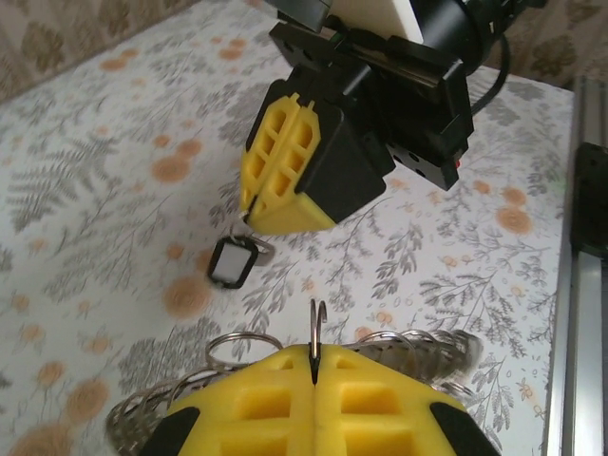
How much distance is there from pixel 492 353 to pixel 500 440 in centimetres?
6.8

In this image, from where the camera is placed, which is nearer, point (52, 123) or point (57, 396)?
point (57, 396)

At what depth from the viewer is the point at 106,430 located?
0.856 feet

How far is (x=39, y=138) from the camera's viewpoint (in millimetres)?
455

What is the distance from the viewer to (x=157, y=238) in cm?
37.2

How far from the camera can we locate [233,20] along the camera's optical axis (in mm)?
691

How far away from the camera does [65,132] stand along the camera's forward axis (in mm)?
464

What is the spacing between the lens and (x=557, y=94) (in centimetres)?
59.5

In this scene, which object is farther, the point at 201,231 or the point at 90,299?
the point at 201,231

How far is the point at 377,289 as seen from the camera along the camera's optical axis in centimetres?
35.2

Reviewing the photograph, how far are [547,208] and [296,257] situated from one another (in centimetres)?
30.6

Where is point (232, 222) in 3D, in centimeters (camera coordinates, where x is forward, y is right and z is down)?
(39.2, -7.9, -0.6)

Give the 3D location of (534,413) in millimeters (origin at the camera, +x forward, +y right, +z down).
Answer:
(291, 181, 147)

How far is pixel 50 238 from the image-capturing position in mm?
364

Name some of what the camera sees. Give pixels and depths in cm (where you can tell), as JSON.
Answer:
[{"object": "black-headed key", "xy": [233, 263]}, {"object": "aluminium rail", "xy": [589, 286], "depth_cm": 37.1}]

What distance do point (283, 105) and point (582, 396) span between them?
1.098 feet

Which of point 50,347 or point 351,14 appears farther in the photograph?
point 50,347
